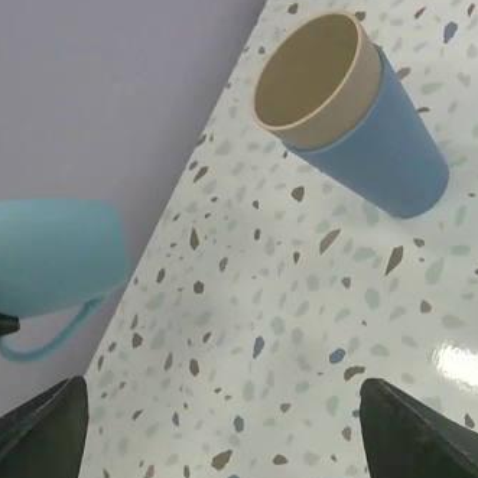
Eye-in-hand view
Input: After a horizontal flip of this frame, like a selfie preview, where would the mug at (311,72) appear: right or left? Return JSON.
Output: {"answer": "left"}
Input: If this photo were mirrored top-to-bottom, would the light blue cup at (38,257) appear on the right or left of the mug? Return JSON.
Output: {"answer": "left"}
